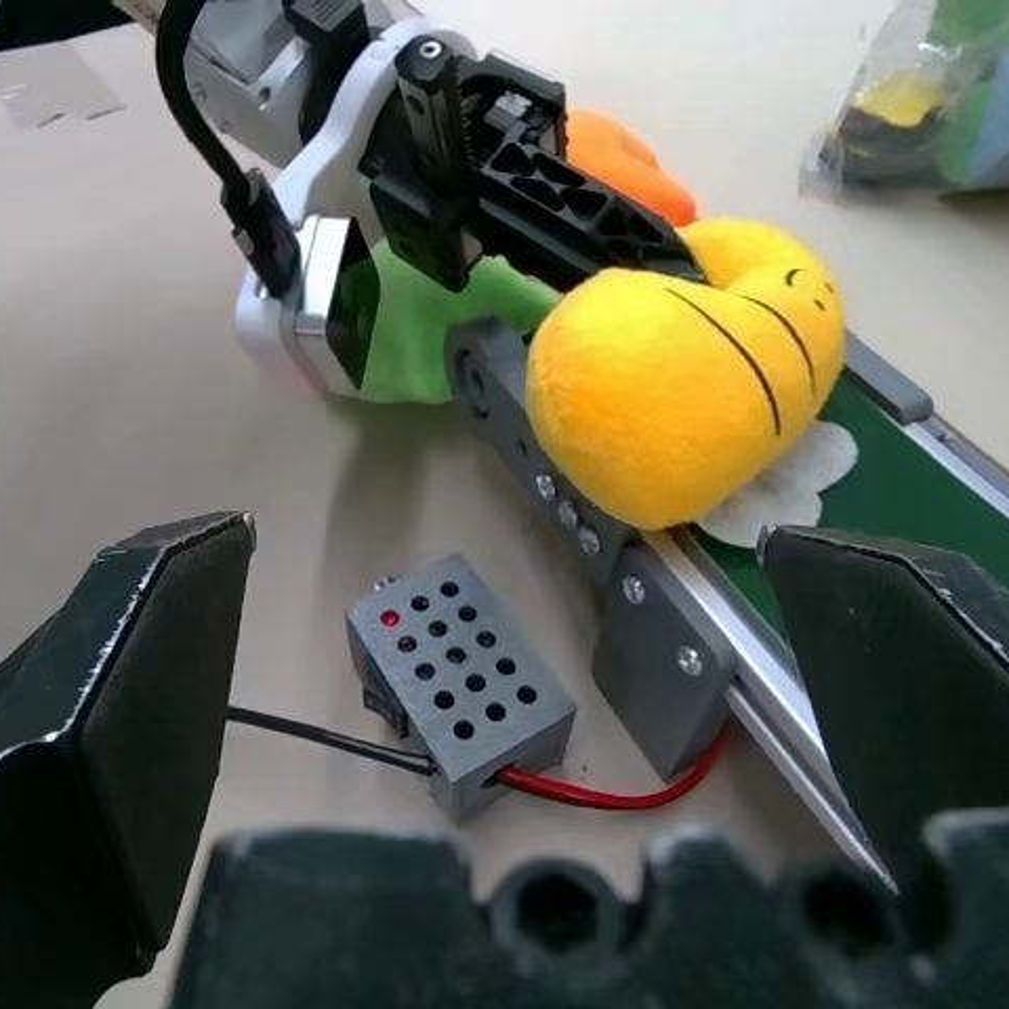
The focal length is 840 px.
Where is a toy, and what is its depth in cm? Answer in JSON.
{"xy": [682, 377], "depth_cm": 18.4}
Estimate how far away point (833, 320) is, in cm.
21.3
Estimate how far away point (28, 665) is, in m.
0.063
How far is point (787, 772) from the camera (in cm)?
18.8
